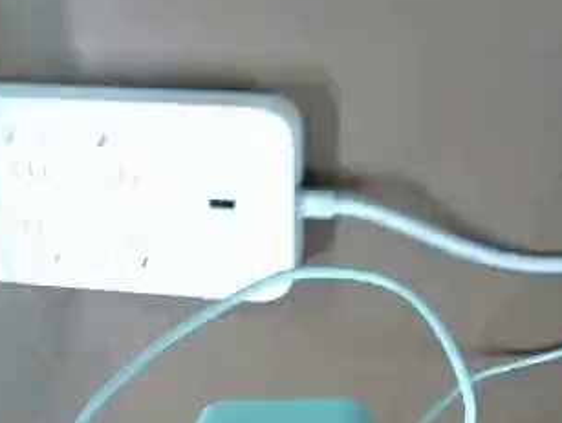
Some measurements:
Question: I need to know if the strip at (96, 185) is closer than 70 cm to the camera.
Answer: Yes.

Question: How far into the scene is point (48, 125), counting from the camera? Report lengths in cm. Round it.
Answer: ~30 cm.

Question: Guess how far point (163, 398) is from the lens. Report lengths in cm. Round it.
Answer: ~38 cm.

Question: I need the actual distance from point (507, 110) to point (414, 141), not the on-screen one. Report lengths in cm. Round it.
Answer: ~4 cm.

